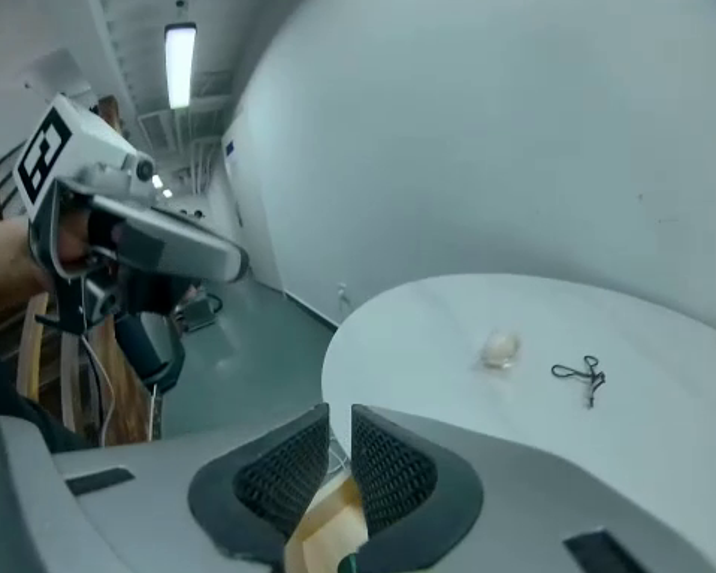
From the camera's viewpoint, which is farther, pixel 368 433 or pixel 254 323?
pixel 254 323

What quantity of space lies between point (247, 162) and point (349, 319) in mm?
2363

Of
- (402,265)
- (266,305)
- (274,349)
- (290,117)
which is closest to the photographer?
(402,265)

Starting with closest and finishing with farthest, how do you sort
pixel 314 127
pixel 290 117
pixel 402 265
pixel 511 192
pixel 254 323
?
pixel 511 192 → pixel 402 265 → pixel 314 127 → pixel 290 117 → pixel 254 323

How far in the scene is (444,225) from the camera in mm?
735

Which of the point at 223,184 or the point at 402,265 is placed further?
the point at 223,184

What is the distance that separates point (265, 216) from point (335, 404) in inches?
86.31

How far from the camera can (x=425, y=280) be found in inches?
21.54

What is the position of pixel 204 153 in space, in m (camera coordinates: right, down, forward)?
(-2.655, -2.385, 3.178)

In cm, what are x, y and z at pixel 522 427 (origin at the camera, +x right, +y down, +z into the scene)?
(17.6, 14.5, 18.5)

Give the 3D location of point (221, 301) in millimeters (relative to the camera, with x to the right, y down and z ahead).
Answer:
(-1669, 170, 2500)

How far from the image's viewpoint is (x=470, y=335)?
13.35 inches

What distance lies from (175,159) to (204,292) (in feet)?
9.79

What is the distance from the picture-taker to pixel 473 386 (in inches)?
9.83

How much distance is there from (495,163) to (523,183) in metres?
0.09

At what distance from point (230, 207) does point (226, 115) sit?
1.28 meters

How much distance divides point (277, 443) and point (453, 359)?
287 mm

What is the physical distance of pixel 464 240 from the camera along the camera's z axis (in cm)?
69.7

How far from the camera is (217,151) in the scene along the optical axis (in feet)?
9.31

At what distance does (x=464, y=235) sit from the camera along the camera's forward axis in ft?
2.27

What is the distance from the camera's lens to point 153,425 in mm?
840

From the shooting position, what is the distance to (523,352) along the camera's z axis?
0.28 metres

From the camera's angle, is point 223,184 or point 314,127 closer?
point 314,127
